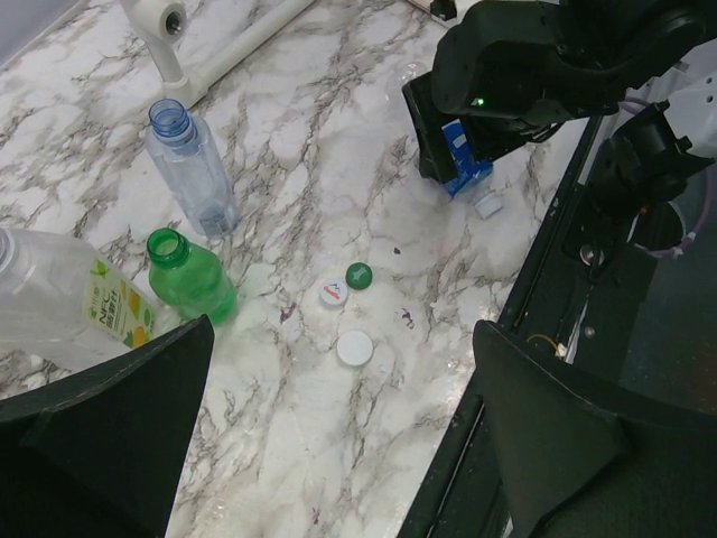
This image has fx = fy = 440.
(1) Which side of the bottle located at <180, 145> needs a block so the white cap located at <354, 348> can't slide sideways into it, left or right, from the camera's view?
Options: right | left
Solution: right
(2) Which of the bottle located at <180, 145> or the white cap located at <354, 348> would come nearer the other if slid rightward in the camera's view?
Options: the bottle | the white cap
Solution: the bottle
